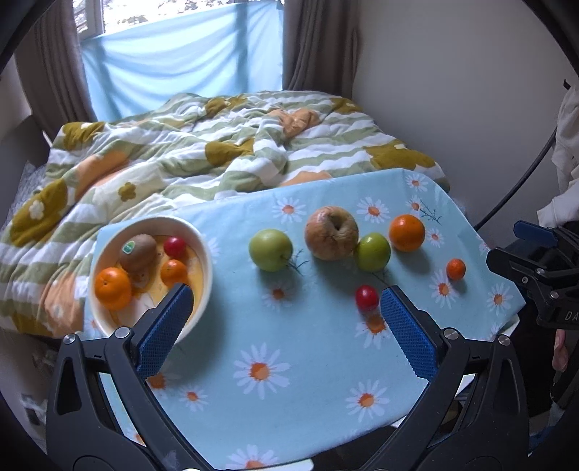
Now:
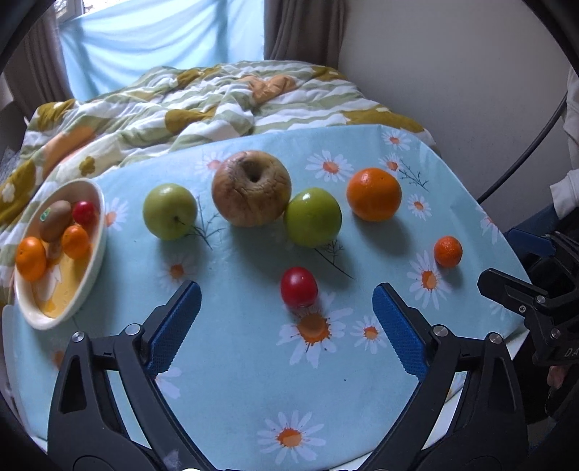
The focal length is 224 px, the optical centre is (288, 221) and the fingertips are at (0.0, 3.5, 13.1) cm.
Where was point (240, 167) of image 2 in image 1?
[330, 221]
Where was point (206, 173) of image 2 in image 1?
[284, 216]
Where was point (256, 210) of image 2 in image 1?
[342, 250]
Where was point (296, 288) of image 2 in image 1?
[367, 298]
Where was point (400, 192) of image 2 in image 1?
[424, 231]
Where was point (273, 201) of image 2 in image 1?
[352, 243]
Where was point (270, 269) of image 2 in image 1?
[345, 288]
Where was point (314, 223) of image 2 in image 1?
[376, 257]
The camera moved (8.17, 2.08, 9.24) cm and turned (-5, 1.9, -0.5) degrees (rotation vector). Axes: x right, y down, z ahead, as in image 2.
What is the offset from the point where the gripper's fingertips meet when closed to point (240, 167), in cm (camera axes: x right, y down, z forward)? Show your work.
In image 1: (330, 221)
Lens distortion: small
With the camera's turn undone = (330, 221) rotated by (5, -1.9, 0.5) degrees = (323, 202)
Parallax in x = 323 - 240 = 83 px
Pixels from centre = 323 - 288 = 35 px
Depth = (focal length * move right - pixels from centre * move ahead) / parallax = (224 * 8.17 - 35 * 9.24) / 83 = (1830.08 - 323.4) / 83 = 1506.68 / 83 = 18.2 cm
Right of the camera: about -4.0 cm
Down from the camera: about -4.6 cm
Offset = (right, down, depth) - fingertips = (-4.0, -4.6, 18.2) - (0.0, 3.5, 13.1) = (-4.0, -8.1, 5.1) cm
Between the fingers? no
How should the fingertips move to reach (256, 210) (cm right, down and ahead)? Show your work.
In image 1: (342, 250)
Lens distortion: small
With the camera's turn undone = (342, 250) rotated by (5, -1.9, 0.5) degrees = (334, 231)
Parallax in x = 334 - 256 = 78 px
Pixels from centre = 334 - 288 = 46 px
Depth = (focal length * move right - pixels from centre * move ahead) / parallax = (224 * 8.17 - 46 * 9.24) / 78 = (1830.08 - 425.04) / 78 = 1405.04 / 78 = 18.0 cm
Right of the camera = (x - centre x) * depth / focal length = (256 - 288) * 18.0 / 224 = -2.6 cm
Down from the camera = (y - centre y) * depth / focal length = (210 - 221) * 18.0 / 224 = -0.9 cm
Offset = (right, down, depth) - fingertips = (-2.6, -0.9, 18.0) - (0.0, 3.5, 13.1) = (-2.6, -4.4, 4.9) cm
Between the fingers? no
